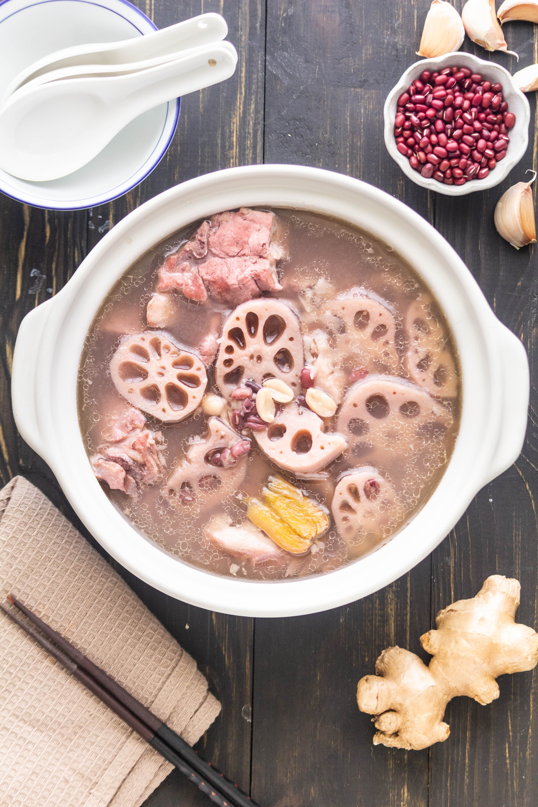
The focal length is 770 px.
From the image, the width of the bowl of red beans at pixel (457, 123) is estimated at 85 millimeters.
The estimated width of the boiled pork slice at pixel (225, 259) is 70 millimeters.
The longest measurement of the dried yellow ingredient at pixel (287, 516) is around 46 millimeters.
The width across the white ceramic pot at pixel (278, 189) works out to 289 millimeters.
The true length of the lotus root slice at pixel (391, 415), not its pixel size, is 65 millimeters.
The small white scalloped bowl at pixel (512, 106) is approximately 85 millimeters in width.
